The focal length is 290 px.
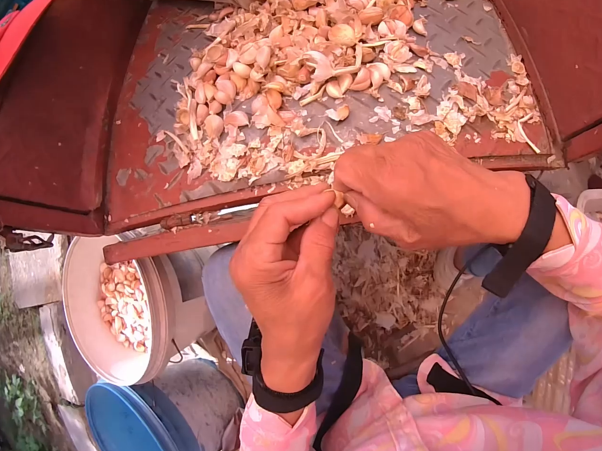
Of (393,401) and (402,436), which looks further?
(393,401)

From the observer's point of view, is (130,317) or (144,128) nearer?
(144,128)

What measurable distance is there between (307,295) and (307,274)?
0.043 feet

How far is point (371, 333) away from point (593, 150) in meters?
0.58

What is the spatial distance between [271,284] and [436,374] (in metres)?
0.26

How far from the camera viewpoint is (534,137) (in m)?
0.26

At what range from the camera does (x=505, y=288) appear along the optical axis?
0.523 feet

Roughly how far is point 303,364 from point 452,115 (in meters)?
0.29

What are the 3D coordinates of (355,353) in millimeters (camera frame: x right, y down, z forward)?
(75, 187, 395)

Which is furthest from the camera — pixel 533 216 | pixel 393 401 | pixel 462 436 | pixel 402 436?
pixel 393 401

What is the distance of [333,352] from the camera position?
0.38m

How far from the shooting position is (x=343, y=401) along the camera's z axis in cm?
33.3

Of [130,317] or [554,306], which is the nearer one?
[554,306]

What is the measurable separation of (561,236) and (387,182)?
0.13 metres

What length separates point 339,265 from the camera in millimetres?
663

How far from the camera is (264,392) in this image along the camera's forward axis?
19.5cm

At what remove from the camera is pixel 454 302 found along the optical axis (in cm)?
62.5

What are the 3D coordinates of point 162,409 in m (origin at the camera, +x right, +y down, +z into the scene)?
(-0.294, 0.349, 0.452)

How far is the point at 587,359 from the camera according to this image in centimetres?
14.6

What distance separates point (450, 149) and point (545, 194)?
2.87 inches

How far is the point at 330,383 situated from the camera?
342mm

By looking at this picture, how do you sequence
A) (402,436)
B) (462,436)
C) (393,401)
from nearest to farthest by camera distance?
(462,436) → (402,436) → (393,401)

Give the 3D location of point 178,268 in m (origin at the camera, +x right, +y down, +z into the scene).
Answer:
(-0.244, 0.079, 0.542)
